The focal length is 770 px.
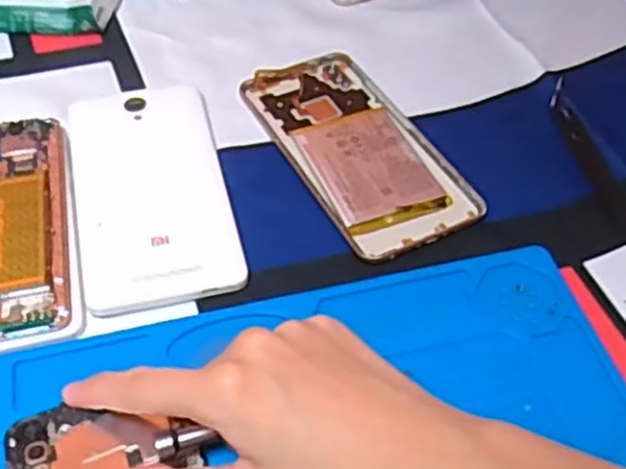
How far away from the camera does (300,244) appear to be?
379 millimetres

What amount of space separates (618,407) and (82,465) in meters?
0.218

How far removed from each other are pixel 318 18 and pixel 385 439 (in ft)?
1.102

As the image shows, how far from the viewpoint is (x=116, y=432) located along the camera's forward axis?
12.01 inches

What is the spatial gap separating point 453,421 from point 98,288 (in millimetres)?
176

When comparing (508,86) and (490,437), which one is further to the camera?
(508,86)

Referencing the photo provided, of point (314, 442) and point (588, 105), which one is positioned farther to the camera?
point (588, 105)

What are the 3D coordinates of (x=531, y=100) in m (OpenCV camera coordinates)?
(0.129, -0.079, 0.457)

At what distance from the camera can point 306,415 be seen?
10.20 inches

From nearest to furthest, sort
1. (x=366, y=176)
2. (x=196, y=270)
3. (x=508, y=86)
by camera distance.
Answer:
(x=196, y=270) < (x=366, y=176) < (x=508, y=86)

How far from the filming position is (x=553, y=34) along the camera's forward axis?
491mm

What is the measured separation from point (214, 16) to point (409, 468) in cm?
35.8

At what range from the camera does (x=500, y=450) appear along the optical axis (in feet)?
0.859

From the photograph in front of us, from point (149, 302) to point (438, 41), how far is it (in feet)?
0.857

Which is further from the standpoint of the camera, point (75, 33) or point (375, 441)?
point (75, 33)

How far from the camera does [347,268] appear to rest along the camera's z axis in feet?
1.222

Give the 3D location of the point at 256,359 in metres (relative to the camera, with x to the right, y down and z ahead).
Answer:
(-0.020, 0.043, 0.266)

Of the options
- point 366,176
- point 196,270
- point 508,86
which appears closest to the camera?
point 196,270

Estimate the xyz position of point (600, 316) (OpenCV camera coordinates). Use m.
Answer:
(0.131, 0.038, 0.353)

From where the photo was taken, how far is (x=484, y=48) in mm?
489

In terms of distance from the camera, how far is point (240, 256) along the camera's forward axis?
1.213ft

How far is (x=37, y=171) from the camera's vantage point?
0.396 meters
